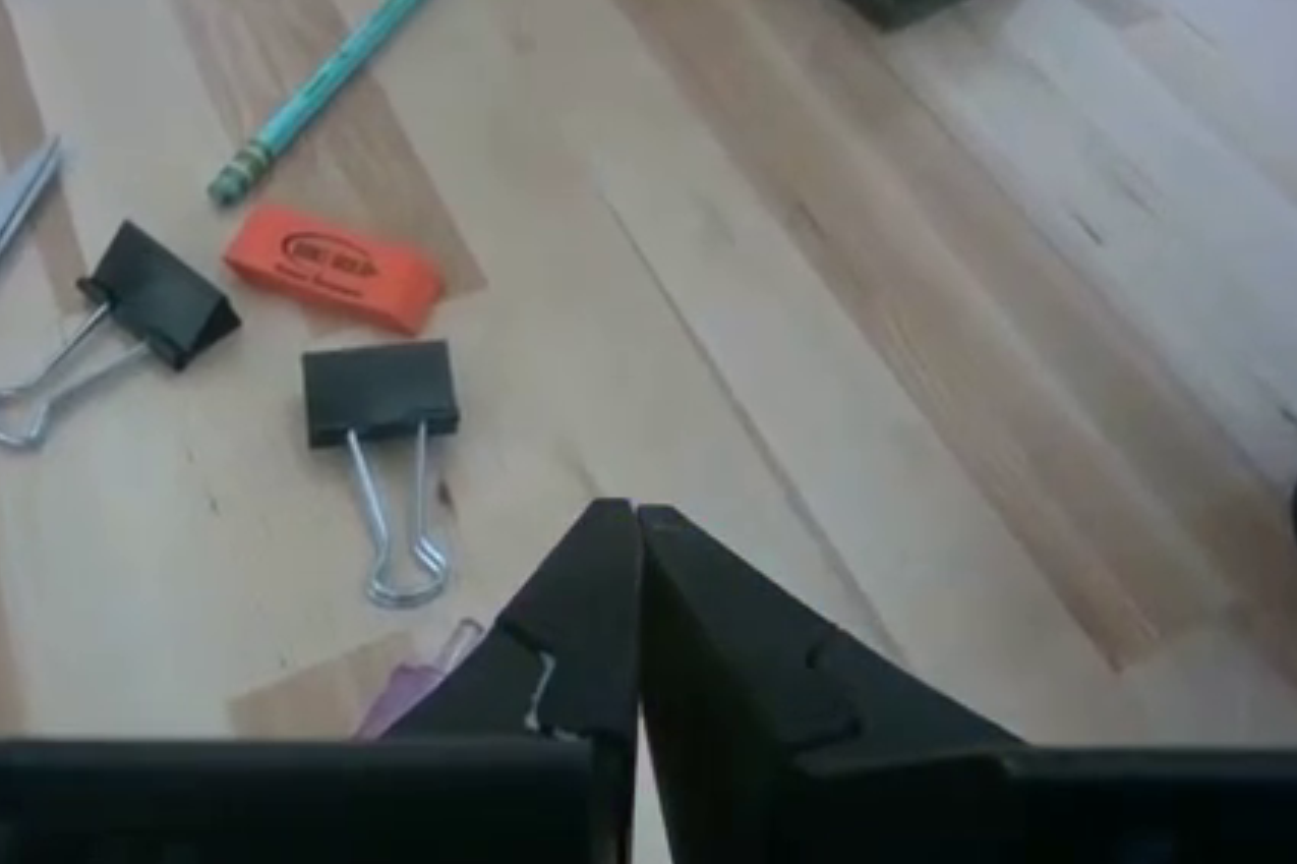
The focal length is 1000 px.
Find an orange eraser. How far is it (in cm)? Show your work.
Position in the image: (297, 254)
Edge pixels: (240, 235), (434, 300)
Size in pixels = sqrt((434 - 240)^2 + (300 - 235)^2) = 205 px
Physical size: about 5.0 cm
Depth = focal length * physical size / size in pixels = 1000 * 5.0 / 205 = 24.4 cm
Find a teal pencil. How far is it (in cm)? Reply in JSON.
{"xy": [242, 175], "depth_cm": 25.4}
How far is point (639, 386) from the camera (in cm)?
24.3
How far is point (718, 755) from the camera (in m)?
0.072
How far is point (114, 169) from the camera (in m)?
0.255
